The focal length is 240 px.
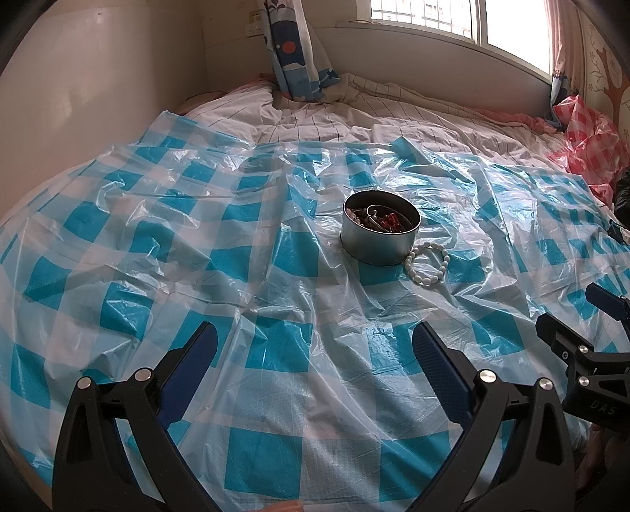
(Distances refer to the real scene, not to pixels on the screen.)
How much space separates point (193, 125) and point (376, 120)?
0.550m

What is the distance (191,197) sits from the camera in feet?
1.181

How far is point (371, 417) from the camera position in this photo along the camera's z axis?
150 millimetres

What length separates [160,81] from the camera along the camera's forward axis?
596 millimetres

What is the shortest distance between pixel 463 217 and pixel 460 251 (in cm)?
9.4

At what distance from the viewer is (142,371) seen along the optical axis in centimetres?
6.3

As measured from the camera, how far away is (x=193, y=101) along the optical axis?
2.385 ft

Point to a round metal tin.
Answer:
(380, 232)

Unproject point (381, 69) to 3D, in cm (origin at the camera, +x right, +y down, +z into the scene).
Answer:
(30.5, -83.8, 81.5)

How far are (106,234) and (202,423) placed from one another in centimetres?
25.0

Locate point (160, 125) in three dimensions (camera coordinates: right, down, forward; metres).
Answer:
(-0.367, -0.315, 0.436)

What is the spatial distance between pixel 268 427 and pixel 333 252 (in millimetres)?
205

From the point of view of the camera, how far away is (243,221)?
340mm

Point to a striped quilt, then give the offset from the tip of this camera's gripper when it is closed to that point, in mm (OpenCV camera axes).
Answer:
[373, 118], offset (199, -490, 560)

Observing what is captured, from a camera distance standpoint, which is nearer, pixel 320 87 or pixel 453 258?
pixel 453 258

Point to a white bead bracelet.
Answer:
[428,262]

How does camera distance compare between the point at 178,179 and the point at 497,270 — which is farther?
the point at 178,179

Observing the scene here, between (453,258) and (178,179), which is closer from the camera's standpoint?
(453,258)

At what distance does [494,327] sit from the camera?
0.195m

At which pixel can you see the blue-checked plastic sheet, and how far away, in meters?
[275,314], 0.228 meters

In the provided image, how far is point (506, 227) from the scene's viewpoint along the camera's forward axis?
277mm
